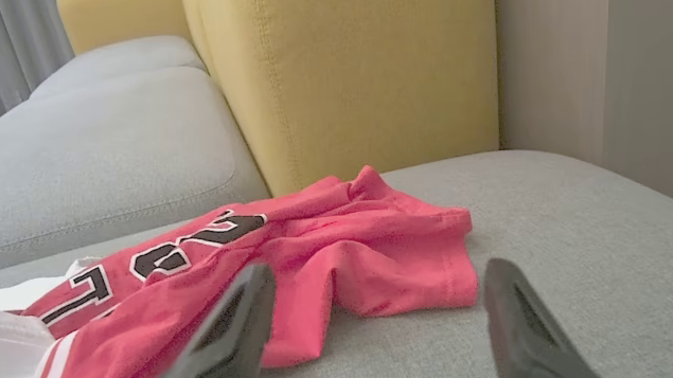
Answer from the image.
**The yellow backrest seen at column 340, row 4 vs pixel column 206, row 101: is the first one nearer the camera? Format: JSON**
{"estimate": true}

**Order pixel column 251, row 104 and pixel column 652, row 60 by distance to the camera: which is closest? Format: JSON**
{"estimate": "pixel column 652, row 60"}

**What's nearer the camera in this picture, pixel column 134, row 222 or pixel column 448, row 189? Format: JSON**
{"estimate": "pixel column 448, row 189"}

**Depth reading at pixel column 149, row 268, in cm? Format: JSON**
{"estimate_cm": 33.4}

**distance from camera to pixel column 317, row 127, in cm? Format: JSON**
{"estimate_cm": 62.1}

